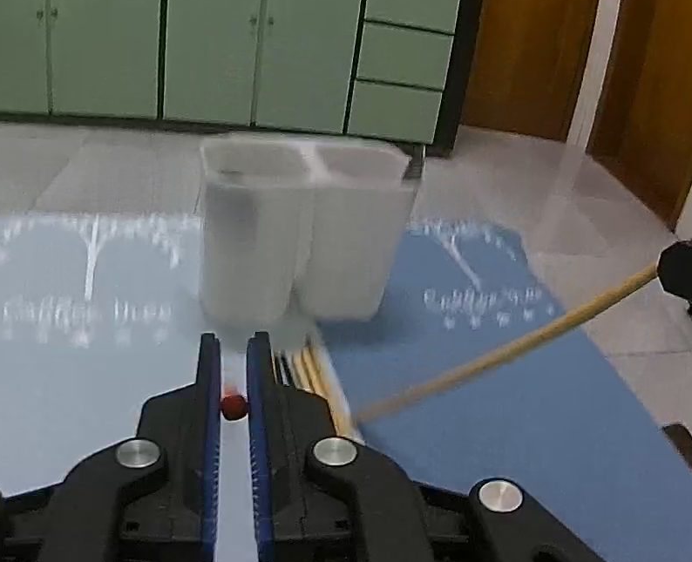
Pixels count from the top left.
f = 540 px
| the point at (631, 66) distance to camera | 2394 mm |
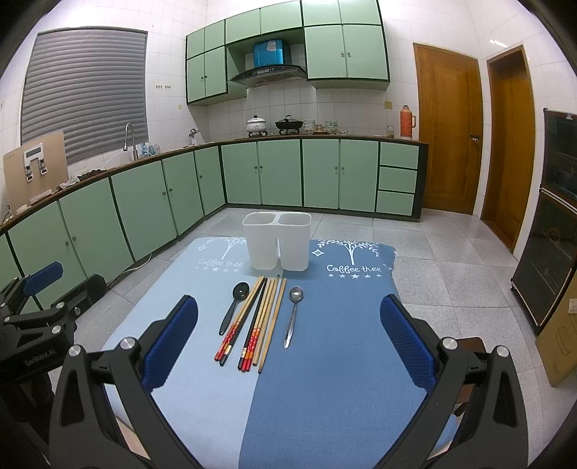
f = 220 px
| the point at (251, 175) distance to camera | 2269 mm |
